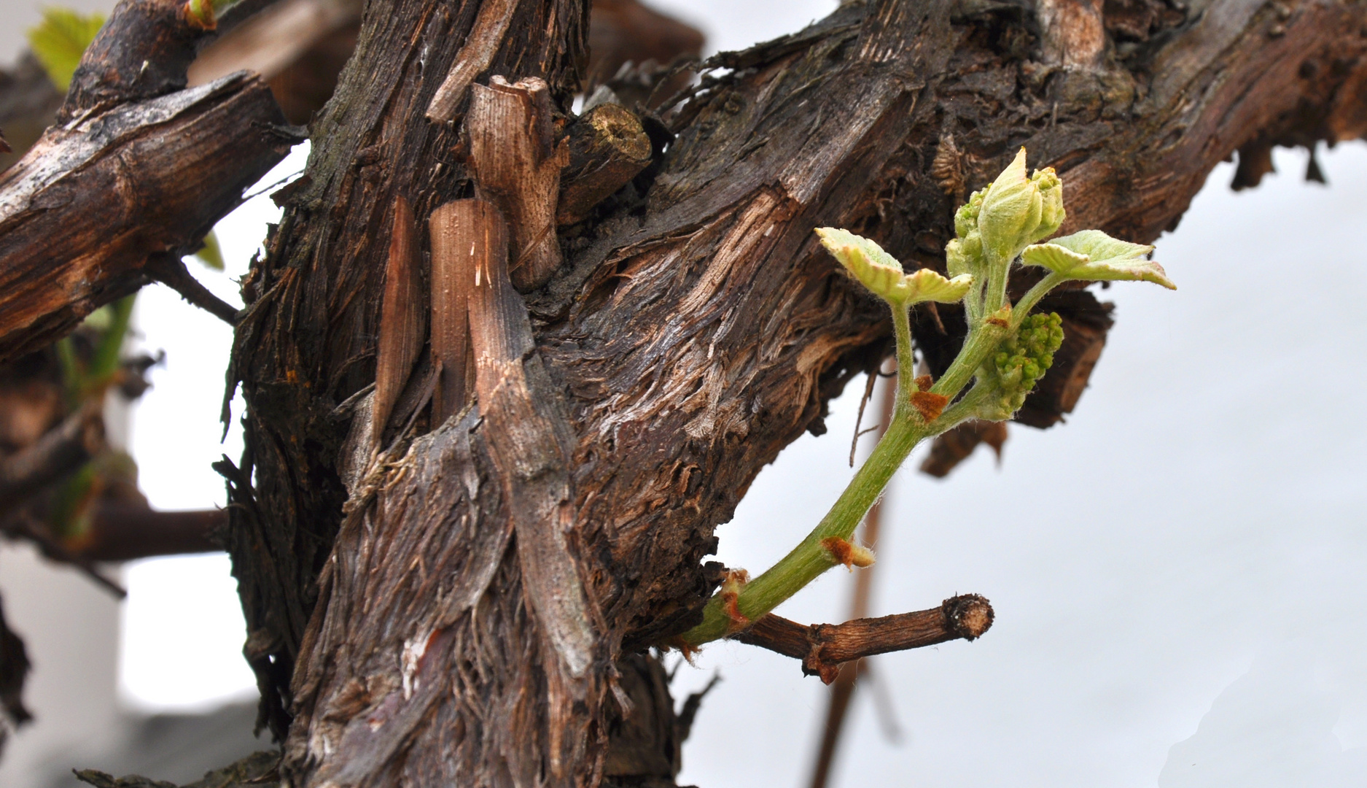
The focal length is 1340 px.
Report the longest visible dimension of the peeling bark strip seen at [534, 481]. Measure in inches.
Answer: ~3.6 inches.
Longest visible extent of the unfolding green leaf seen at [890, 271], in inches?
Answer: ~1.0 inches.
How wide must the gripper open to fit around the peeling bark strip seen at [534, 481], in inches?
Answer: ~0.4 inches.
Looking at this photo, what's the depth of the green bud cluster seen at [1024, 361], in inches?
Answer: ~9.2 inches.
